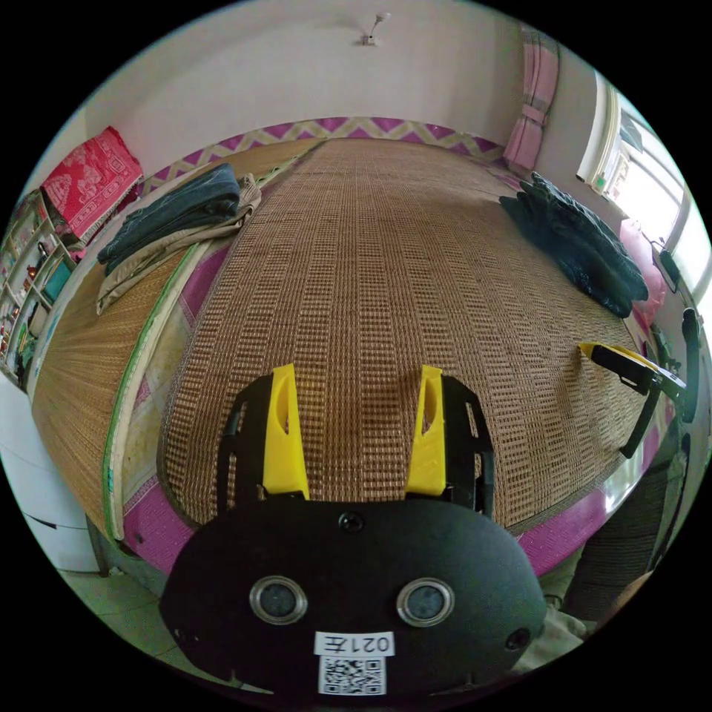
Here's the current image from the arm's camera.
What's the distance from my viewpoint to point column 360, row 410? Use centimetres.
14.8 centimeters
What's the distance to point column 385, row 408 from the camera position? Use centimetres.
14.6 centimeters
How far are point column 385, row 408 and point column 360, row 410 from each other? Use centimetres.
1.8 centimeters
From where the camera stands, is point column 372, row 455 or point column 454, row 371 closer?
point column 372, row 455
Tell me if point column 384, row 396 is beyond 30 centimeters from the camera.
no
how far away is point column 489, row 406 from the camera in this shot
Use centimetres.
14.3 centimeters
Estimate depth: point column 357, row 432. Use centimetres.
14.2 centimeters
